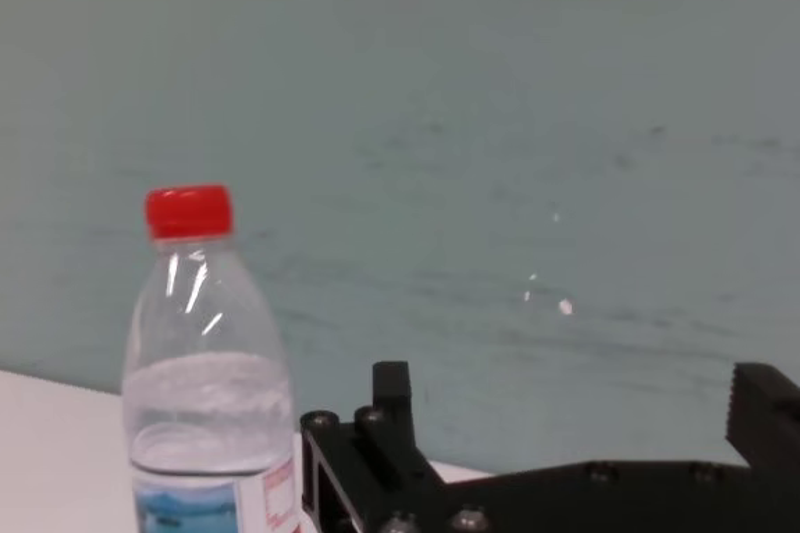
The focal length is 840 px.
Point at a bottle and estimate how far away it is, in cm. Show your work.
Pixel: (208, 402)
Edge pixels: (123, 391), (288, 380)
Apparent size = √((288 − 123)² + (391 − 380)²) = 165 px
Actual size ≈ 6.1 cm
Distance from the camera = focal length × actual size / apparent size = 840 × 6.1 / 165 = 31.1 cm
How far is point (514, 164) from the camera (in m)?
0.54
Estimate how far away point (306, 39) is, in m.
0.61
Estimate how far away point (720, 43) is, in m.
0.46
